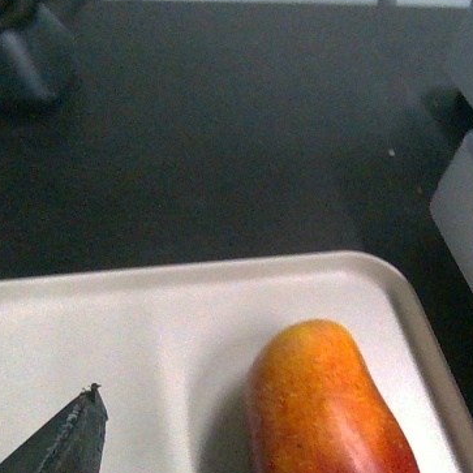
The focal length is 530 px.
In the wrist view, how should the gripper be shifted to sit in line with the mango @ (336, 459) (millimetres)? A rough figure will do. Reply in plain English.
Roughly 13 mm to the right and 66 mm down.
How far ahead of the fingertips is the mango @ (336, 459), measured along the gripper's pointing direction (millimetres)? A rough figure will do. Reply in plain English.
Roughly 48 mm.
